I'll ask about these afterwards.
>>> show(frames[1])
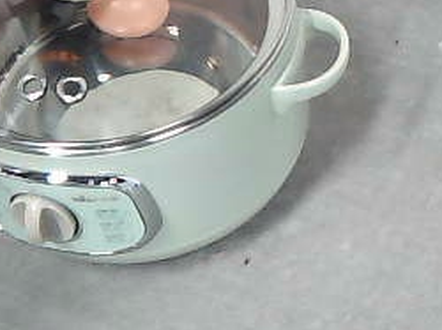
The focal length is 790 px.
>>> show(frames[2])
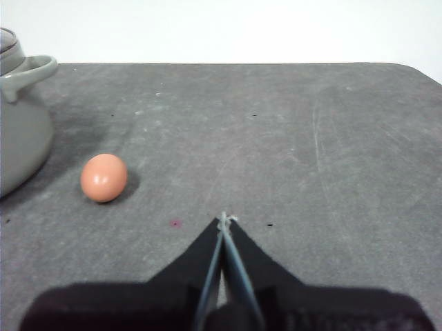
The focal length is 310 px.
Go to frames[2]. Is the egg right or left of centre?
Left.

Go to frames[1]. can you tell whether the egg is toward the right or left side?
Left.

